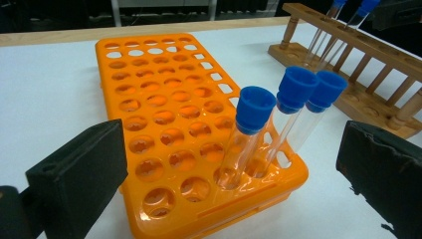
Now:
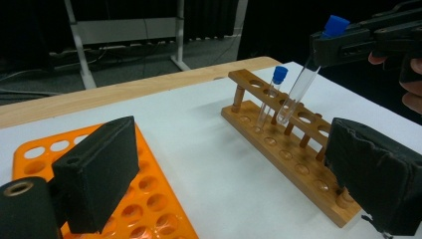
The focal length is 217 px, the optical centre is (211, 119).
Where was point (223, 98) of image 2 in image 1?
[269, 41]
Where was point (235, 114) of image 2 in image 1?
[283, 50]
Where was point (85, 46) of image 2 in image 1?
[120, 10]
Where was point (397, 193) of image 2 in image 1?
on the gripper
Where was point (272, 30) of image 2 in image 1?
[312, 0]
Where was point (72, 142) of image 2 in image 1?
[142, 44]
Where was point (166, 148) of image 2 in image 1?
hidden
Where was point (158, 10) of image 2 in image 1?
out of view
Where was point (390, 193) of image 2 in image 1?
on the gripper
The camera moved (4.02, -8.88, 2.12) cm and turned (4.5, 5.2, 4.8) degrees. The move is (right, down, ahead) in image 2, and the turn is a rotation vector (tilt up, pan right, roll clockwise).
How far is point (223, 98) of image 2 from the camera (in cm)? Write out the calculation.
In image 1: (269, 41)
Lens distortion: small
Without the rotation = (269, 41) rotated by (-4.5, -5.2, -4.8) degrees = (241, 57)
Shift in y = 57 - 98 = -41 px
Pixels from centre = 57 - 119 = -62 px
Depth = (focal length × move down - pixels from centre × move ahead) / shift = (217 × (-8.88) - (-62) × 2.12) / (-41) = (-1926.96 - (-131.44)) / (-41) = -1795.52 / (-41) = 43.8 cm
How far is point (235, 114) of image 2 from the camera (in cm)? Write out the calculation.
In image 1: (283, 50)
Lens distortion: small
Without the rotation = (283, 50) rotated by (-4.5, -5.2, -4.8) degrees = (255, 65)
Shift in y = 65 - 114 = -49 px
Pixels from centre = 65 - 119 = -54 px
Depth = (focal length × move down - pixels from centre × move ahead) / shift = (217 × (-8.88) - (-54) × 2.12) / (-49) = (-1926.96 - (-114.48)) / (-49) = -1812.48 / (-49) = 37.0 cm
